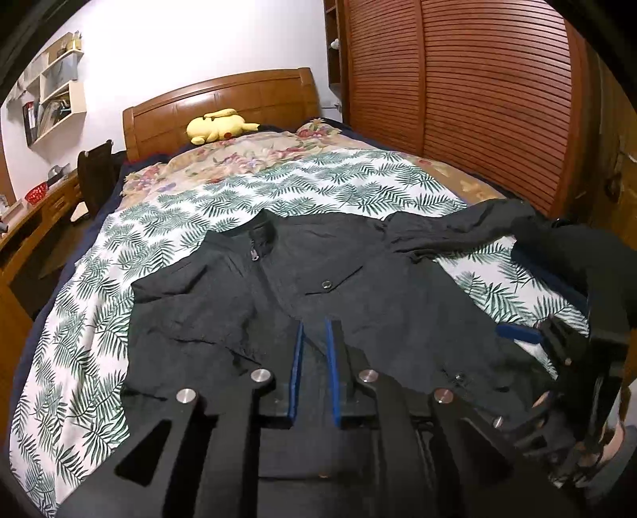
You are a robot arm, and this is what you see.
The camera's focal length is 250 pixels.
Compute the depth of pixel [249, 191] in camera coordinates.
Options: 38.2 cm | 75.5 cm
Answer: 75.5 cm
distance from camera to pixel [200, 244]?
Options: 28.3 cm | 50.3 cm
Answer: 50.3 cm
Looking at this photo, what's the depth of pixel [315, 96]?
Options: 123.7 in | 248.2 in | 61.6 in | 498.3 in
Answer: 61.6 in
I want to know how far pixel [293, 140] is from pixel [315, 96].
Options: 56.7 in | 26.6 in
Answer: 26.6 in
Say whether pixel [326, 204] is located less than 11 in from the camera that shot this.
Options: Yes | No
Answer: No
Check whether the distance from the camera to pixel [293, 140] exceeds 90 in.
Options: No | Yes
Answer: No
